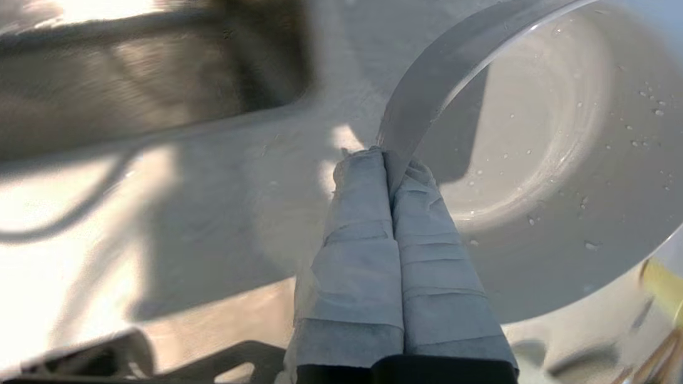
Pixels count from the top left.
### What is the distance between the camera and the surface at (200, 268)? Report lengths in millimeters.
217 mm

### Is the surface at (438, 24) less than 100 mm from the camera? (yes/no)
No

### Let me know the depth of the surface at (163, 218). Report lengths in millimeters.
198 mm

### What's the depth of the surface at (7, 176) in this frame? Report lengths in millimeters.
177 mm

